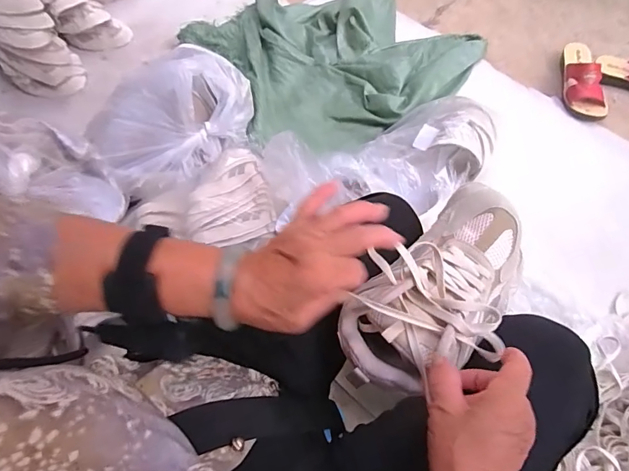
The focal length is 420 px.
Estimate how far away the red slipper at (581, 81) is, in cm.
100.7
